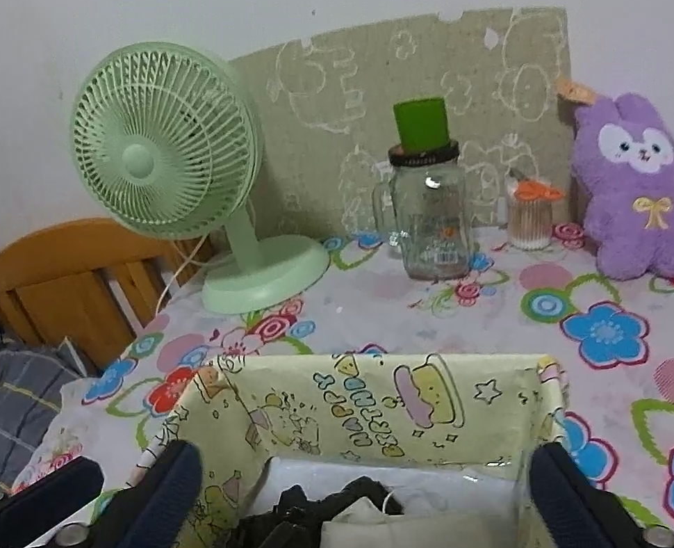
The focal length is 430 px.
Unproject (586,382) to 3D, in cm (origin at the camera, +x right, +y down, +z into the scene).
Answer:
(18.5, 7.7, 27.2)

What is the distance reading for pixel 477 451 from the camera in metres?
0.210

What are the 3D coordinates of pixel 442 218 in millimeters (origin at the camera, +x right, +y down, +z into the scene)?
(103, -55, 409)

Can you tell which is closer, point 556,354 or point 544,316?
point 556,354

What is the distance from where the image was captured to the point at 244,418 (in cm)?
25.0

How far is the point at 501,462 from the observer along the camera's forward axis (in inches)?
8.28

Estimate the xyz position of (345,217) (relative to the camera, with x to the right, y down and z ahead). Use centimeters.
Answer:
(1.2, -8.0, 60.1)

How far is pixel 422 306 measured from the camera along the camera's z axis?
1.352ft

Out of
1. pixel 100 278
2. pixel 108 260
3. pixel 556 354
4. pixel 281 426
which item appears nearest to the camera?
pixel 281 426

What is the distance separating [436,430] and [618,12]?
504mm

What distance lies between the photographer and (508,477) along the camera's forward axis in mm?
211

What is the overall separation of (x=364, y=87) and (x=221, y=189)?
23.3cm

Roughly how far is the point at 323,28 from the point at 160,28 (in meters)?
0.248

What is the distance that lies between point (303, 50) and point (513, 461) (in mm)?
506

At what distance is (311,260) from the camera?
0.529m

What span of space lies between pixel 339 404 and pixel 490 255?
316mm

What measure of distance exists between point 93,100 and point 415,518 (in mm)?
438

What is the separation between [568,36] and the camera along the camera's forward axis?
1.288ft

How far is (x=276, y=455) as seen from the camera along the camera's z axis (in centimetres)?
26.8

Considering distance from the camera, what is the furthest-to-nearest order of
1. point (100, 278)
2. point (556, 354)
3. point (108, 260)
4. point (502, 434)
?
point (100, 278) → point (108, 260) → point (556, 354) → point (502, 434)

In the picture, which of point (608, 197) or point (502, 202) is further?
point (502, 202)

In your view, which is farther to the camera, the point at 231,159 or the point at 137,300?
the point at 137,300

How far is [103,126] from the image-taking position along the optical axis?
35.8 cm
